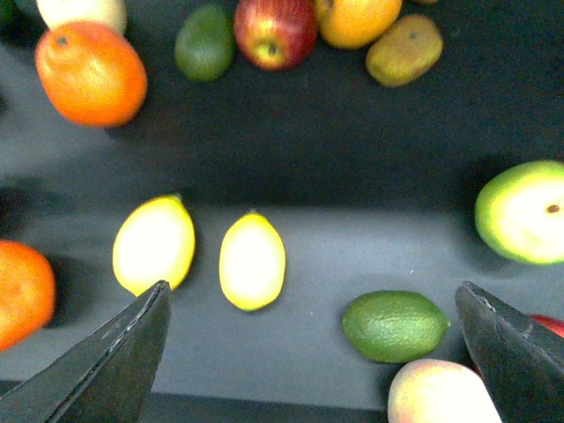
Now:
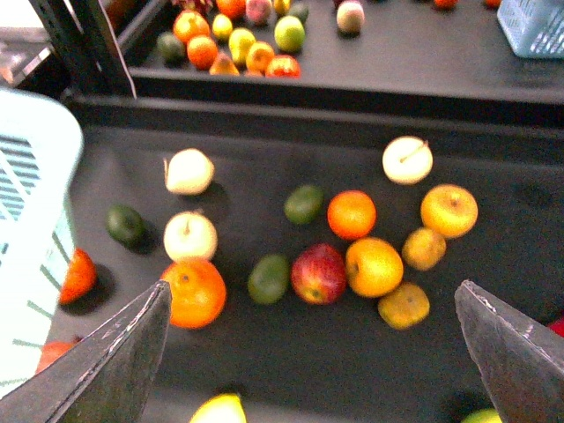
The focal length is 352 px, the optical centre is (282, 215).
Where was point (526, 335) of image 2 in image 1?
on the gripper
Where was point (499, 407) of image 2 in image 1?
on the gripper
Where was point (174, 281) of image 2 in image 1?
[48, 48]
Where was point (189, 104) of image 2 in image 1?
out of view
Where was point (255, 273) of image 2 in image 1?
[181, 35]
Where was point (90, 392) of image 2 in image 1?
on the gripper
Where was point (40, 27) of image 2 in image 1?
out of view
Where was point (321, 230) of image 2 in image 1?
out of view
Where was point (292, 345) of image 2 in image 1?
[249, 130]
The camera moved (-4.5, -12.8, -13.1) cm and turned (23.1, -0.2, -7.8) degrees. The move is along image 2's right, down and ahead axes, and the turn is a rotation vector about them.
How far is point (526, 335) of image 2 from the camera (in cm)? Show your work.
In image 1: it moves with the camera, so can't triangulate
Depth ≈ 7.5 cm
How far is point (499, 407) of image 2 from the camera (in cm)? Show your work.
In image 1: it moves with the camera, so can't triangulate
Depth ≈ 8.5 cm
